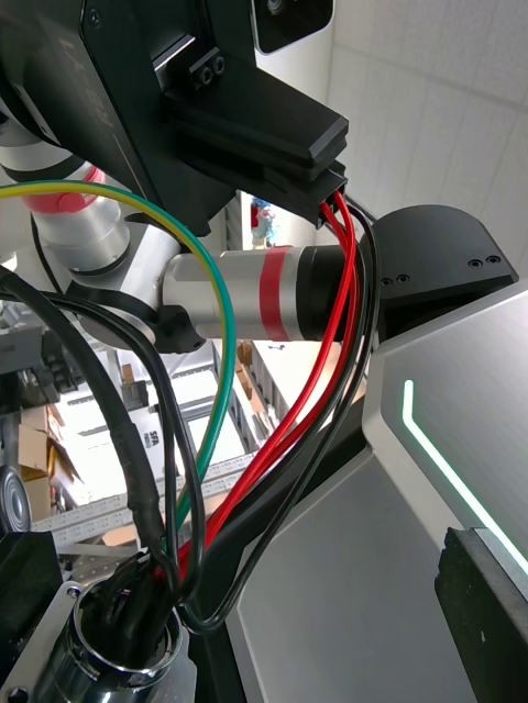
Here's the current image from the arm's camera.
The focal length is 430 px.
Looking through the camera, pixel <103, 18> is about 5.0 inches away.
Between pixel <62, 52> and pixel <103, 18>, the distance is 0.9 inches.
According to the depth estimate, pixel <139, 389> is 125.9 inches from the camera.
